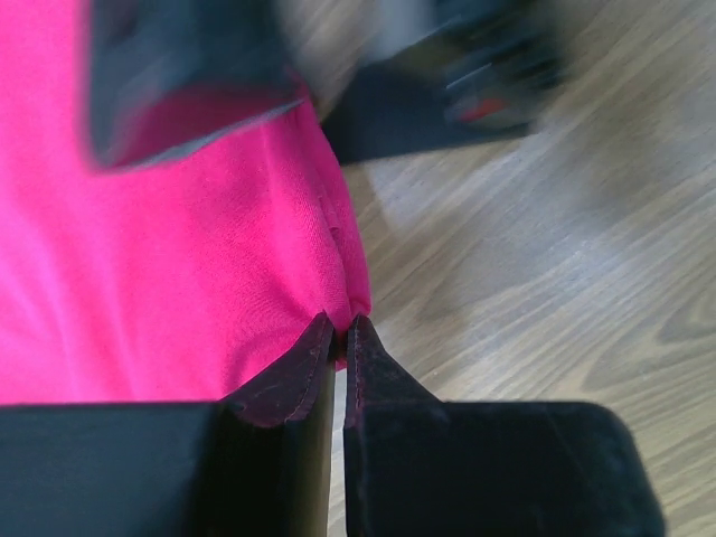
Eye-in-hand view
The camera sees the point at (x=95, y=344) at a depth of nineteen centimetres.
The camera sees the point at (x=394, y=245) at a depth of nineteen centimetres.
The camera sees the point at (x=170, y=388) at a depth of nineteen centimetres.
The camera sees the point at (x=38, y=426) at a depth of three centimetres.
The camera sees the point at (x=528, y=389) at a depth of nineteen centimetres.
